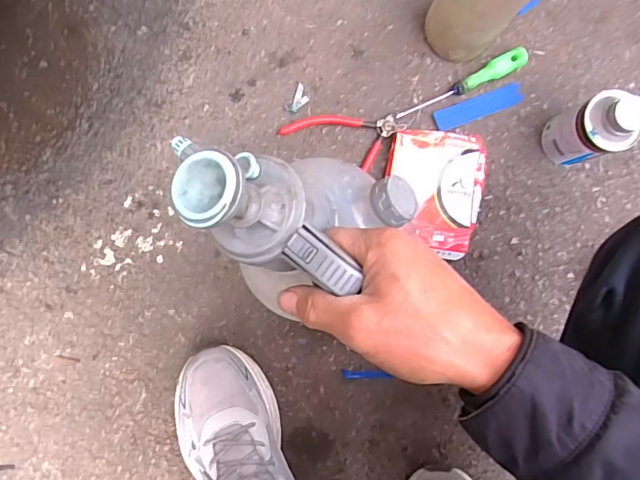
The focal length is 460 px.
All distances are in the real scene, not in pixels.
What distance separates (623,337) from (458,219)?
26.3cm

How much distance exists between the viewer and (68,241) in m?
0.55

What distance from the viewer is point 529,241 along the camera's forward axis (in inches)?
22.69

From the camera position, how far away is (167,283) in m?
0.56

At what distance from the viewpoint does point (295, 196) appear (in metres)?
0.28

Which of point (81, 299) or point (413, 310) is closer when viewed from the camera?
point (413, 310)

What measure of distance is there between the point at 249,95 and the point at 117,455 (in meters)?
0.46

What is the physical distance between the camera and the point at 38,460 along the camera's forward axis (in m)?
0.54

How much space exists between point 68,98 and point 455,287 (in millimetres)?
518

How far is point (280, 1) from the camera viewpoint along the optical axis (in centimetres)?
56.4

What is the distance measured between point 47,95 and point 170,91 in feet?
0.48

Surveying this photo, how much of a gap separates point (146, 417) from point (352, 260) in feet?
1.35

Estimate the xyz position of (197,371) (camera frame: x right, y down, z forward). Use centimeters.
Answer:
(-13.5, 14.4, 50.3)

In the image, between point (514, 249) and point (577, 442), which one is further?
point (514, 249)

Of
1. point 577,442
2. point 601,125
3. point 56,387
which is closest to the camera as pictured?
point 577,442

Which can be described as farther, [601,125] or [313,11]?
[313,11]

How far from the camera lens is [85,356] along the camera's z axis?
54.8 cm

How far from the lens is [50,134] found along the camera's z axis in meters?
0.55

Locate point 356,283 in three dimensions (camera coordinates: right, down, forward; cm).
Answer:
(2.2, 2.5, 26.9)

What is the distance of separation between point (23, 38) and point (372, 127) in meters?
0.43

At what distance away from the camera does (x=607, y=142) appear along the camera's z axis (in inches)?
19.23

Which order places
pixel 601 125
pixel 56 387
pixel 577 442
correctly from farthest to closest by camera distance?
1. pixel 56 387
2. pixel 601 125
3. pixel 577 442

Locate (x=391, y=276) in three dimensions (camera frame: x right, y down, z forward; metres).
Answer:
(0.040, 0.021, 0.257)
